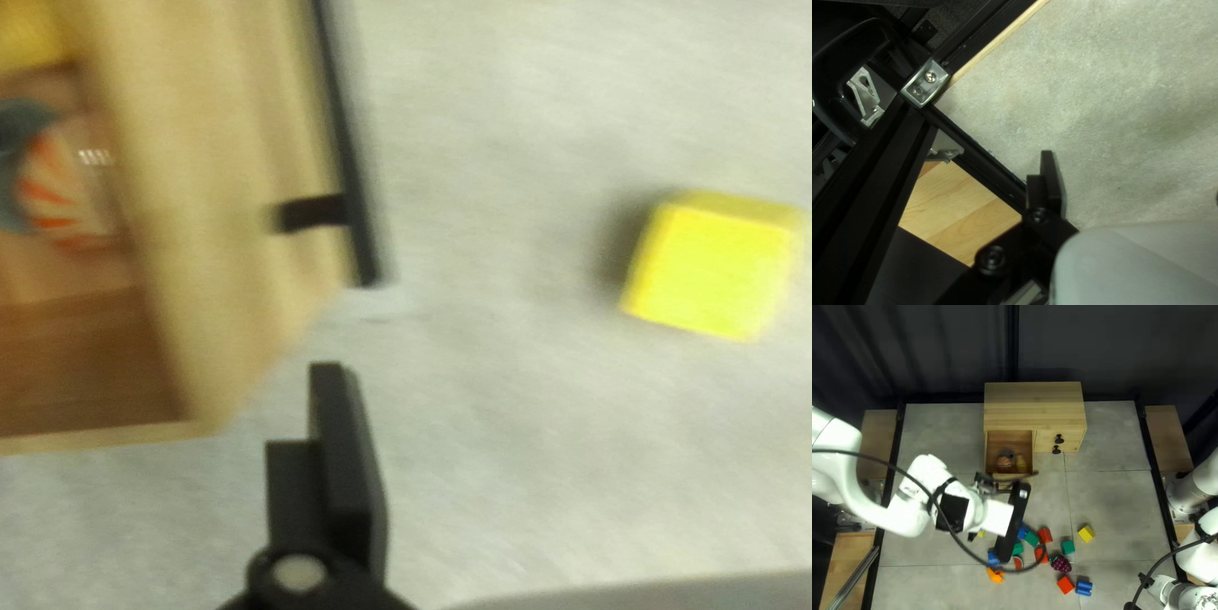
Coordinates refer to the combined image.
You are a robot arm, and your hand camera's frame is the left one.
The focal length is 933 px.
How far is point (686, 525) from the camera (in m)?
0.38
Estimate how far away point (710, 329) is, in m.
0.31
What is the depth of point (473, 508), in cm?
40.7
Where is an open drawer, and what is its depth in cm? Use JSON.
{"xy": [191, 164], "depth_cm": 23.5}
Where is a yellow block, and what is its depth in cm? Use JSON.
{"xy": [716, 266], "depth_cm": 30.1}
